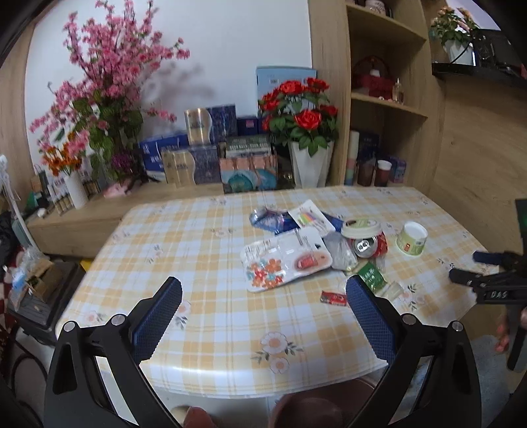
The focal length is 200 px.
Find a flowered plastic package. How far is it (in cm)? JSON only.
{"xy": [293, 254], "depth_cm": 37.5}
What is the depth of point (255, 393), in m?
0.207
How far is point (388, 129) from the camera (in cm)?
85.5
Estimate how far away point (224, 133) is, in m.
0.782
